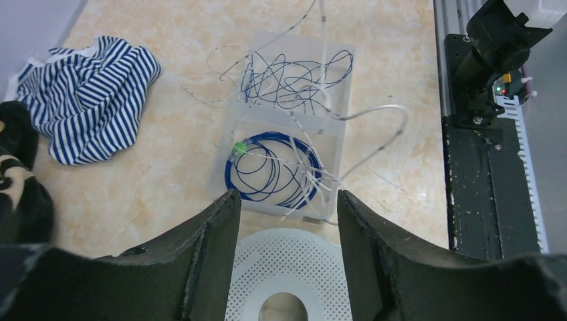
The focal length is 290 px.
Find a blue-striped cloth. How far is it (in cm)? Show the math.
Pixel: (83, 90)
Edge pixels: (37, 130), (155, 58)
Span in pixels = √((155 - 37)² + (130 - 58)²) = 138 px
Actual span ≈ 21.0 cm
Depth = focal length × actual span / span in pixels = 290 × 21.0 / 138 = 44.1 cm
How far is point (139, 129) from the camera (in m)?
0.476
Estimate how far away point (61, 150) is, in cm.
43.4
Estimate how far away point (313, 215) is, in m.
0.419
